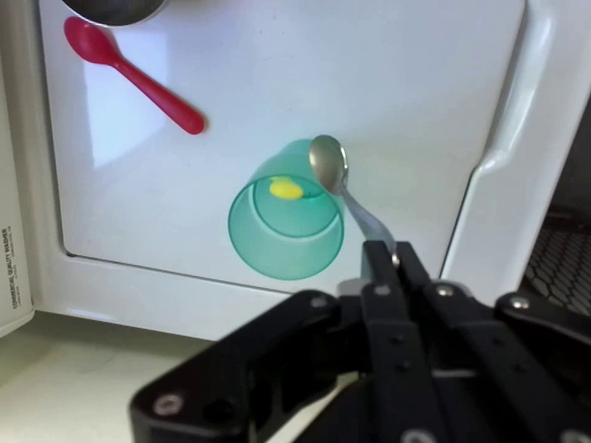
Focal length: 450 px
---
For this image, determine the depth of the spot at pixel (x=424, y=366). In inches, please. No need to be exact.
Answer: 4
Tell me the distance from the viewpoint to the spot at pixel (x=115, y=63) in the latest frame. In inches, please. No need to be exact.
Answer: 17
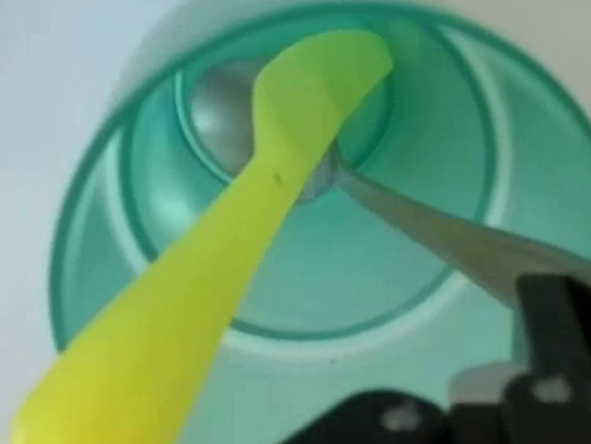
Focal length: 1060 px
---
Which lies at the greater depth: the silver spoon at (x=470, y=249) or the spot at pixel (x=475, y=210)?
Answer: spot at pixel (x=475, y=210)
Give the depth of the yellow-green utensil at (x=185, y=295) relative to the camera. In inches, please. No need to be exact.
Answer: 6
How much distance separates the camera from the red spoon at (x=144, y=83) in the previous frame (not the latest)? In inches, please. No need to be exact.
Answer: 17
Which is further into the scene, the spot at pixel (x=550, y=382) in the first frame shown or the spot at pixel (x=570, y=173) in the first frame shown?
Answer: spot at pixel (x=570, y=173) in the first frame shown
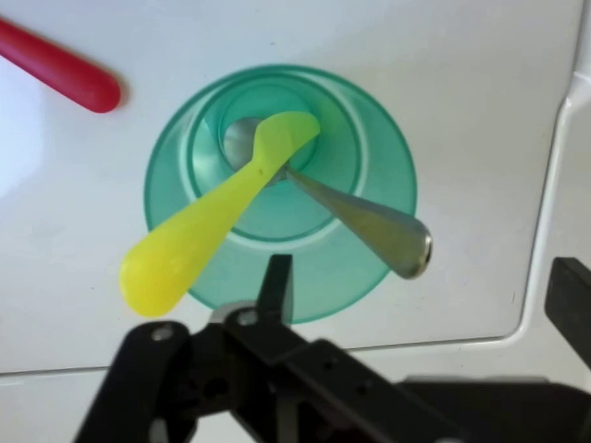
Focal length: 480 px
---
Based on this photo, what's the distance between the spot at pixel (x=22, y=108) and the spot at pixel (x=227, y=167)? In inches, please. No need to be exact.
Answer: 4
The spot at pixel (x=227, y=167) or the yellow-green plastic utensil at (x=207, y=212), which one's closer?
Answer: yellow-green plastic utensil at (x=207, y=212)
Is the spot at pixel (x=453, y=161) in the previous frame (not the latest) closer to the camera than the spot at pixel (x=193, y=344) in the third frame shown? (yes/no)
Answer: no
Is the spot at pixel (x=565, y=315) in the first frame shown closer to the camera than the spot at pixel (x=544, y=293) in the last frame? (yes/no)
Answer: yes
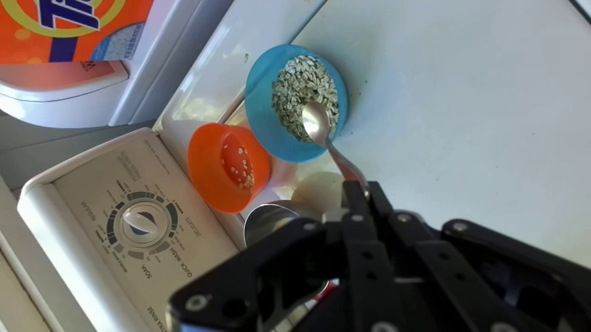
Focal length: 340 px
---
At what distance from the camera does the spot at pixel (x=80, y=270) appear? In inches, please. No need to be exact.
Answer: 17
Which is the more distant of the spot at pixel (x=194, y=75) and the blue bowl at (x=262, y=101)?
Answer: spot at pixel (x=194, y=75)
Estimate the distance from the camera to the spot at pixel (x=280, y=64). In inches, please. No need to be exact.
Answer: 14
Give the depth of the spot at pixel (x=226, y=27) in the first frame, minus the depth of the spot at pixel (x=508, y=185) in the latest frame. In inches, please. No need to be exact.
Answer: 4
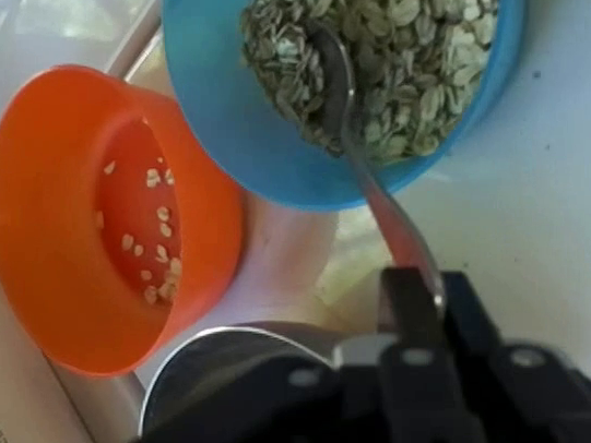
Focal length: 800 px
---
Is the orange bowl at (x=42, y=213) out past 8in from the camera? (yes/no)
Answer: yes
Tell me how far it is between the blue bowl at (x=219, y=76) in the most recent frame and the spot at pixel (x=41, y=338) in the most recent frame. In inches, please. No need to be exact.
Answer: 5
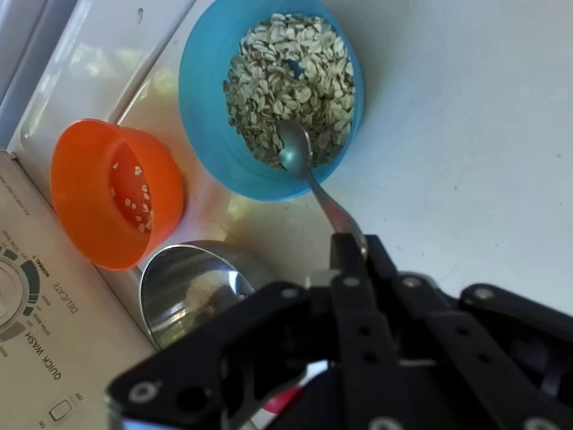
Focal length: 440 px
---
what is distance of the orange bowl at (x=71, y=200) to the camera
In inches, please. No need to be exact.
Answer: 15
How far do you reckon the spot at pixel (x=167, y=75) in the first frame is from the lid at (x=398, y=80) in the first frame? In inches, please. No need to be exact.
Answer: 9
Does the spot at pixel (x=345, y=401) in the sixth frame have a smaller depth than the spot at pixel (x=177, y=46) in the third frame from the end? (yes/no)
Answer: yes
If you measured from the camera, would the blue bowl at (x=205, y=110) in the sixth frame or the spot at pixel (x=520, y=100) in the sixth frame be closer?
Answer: spot at pixel (x=520, y=100) in the sixth frame
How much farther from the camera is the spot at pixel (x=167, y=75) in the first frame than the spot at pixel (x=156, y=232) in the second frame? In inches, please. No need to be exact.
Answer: 6
